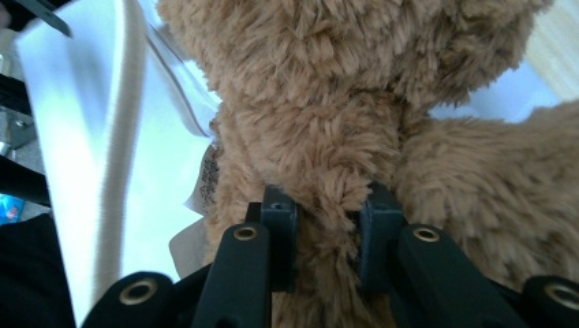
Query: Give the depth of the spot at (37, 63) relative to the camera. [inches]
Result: Looks like 15.3in.
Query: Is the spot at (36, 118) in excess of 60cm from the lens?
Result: no
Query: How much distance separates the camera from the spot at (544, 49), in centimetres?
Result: Its depth is about 27.0cm.
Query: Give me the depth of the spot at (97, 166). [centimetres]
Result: The depth is 33.9cm.
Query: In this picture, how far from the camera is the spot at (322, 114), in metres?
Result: I'd say 0.092m.
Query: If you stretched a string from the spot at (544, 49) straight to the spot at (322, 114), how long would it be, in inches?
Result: It comes to 11.8in.
